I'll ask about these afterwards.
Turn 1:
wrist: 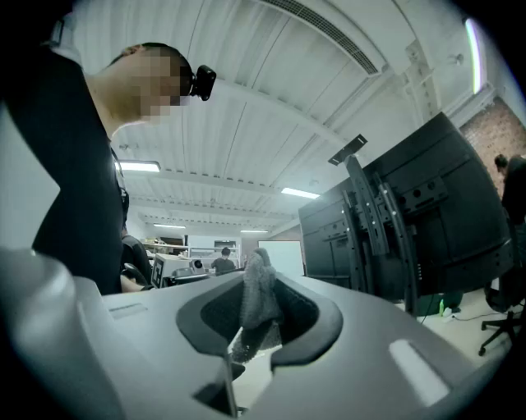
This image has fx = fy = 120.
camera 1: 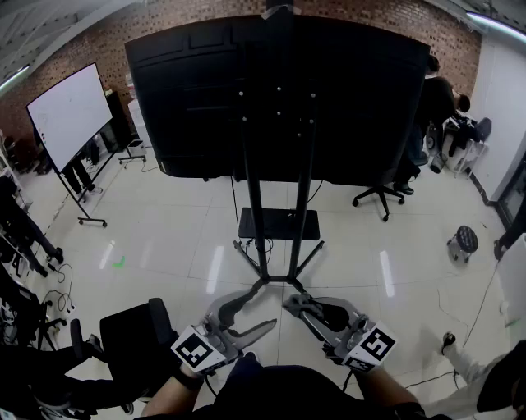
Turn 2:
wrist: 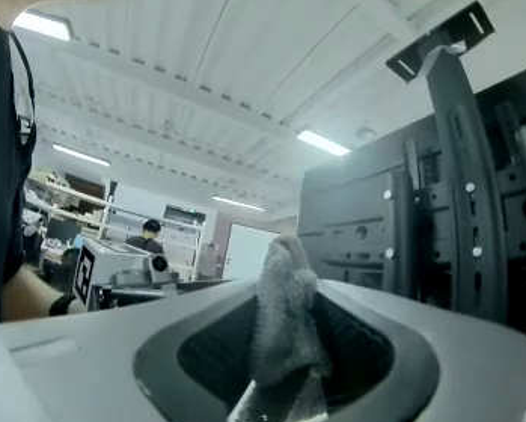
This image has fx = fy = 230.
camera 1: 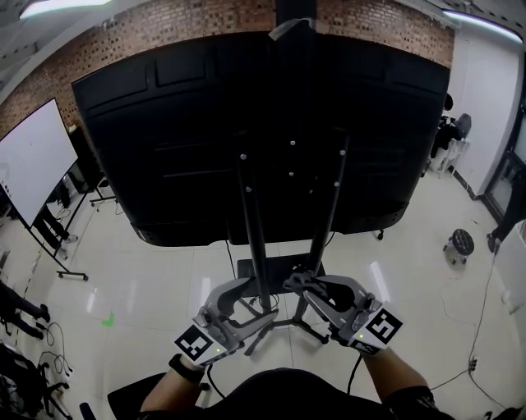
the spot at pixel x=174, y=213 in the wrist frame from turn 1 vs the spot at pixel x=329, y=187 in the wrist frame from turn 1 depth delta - 0.87 metres
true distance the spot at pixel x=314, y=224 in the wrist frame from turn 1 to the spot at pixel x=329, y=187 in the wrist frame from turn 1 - 2.54 metres
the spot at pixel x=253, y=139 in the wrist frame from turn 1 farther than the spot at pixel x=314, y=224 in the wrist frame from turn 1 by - 0.80 metres
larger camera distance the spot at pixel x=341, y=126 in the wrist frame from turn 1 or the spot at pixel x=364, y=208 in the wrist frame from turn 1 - the spot at pixel x=341, y=126 in the wrist frame from turn 1
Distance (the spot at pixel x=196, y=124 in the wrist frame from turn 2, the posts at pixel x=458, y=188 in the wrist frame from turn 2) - 3.11 metres
